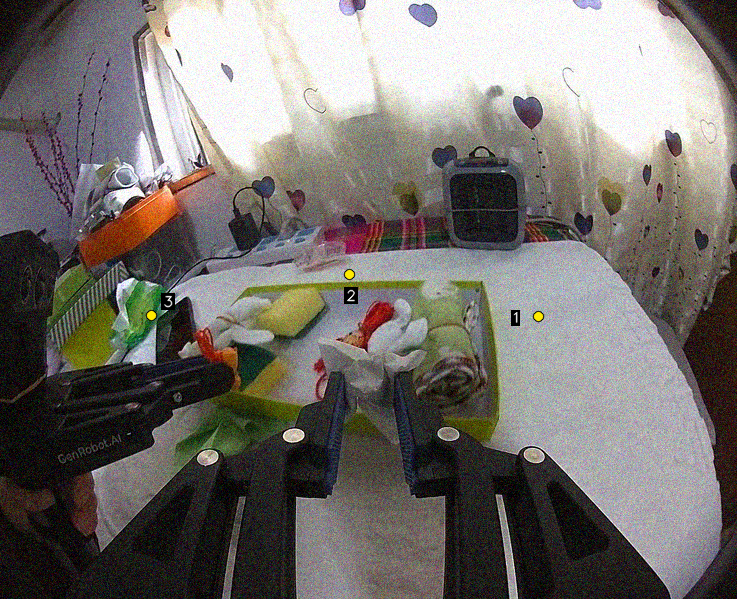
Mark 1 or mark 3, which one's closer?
mark 1
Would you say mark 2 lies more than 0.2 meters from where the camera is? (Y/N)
Y
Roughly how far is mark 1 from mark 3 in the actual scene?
approximately 0.562 meters
